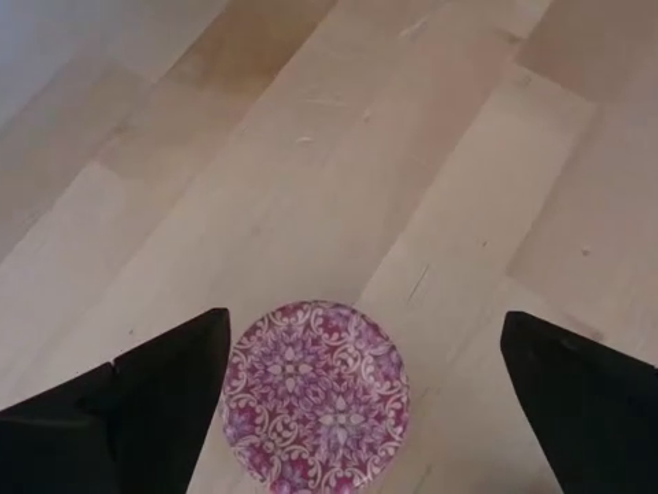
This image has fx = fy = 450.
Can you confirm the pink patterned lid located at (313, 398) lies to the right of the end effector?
nope
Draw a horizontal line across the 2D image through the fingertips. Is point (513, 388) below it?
yep
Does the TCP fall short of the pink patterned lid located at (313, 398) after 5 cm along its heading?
nope
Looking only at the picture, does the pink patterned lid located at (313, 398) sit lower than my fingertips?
yep
